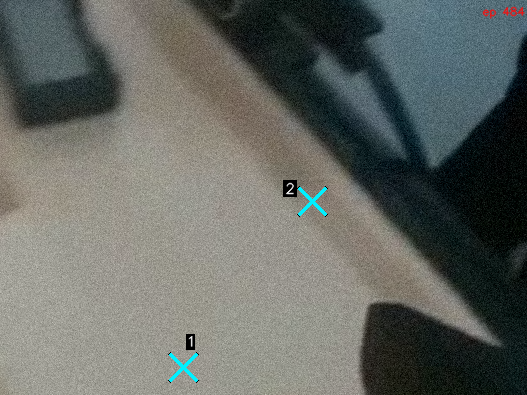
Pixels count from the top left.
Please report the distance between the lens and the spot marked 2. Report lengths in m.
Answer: 0.29 meters
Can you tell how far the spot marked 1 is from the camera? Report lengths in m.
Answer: 0.25 meters
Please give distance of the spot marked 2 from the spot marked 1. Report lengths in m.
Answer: 0.08 meters
